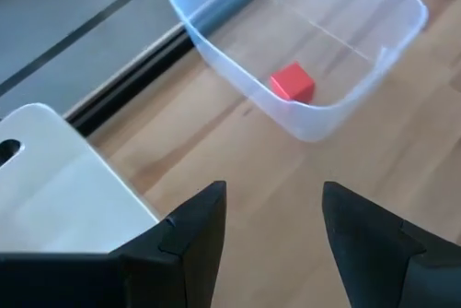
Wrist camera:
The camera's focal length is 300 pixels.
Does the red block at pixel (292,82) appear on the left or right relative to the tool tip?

right

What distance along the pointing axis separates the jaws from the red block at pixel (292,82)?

about 7.2in

